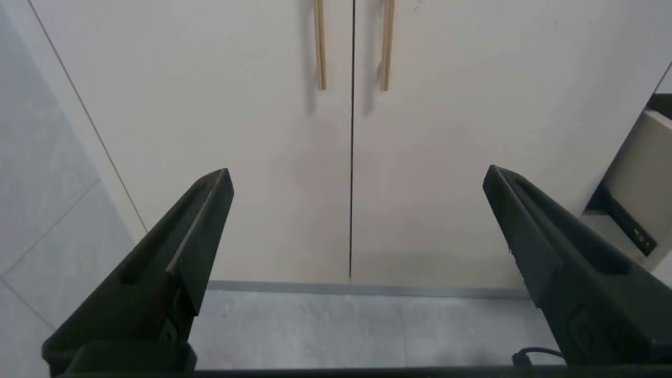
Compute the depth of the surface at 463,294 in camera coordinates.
Roughly 0.832 m.
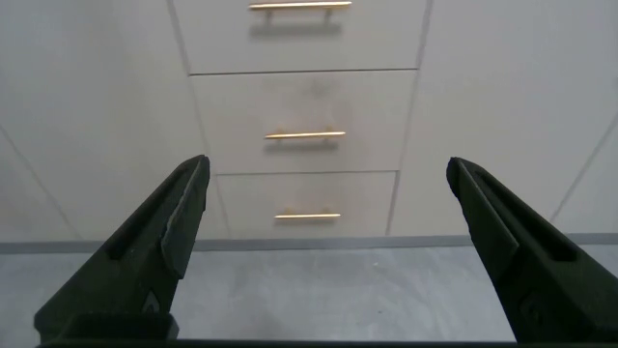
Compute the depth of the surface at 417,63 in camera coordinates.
Roughly 0.567 m.
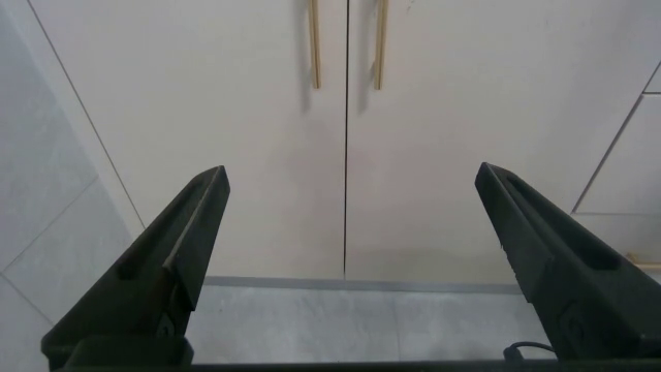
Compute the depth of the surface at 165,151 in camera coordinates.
Roughly 0.542 m.
